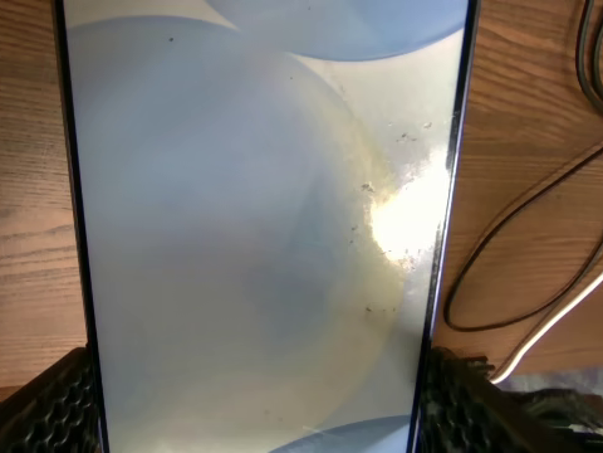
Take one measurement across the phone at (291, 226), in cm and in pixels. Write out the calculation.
Actual size ≈ 7.6 cm
Edge pixels: (77, 226), (446, 226)
Apparent size = 446 - 77 = 369 px
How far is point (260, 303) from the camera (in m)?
0.089
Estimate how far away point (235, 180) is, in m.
0.080
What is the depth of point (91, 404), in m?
0.088
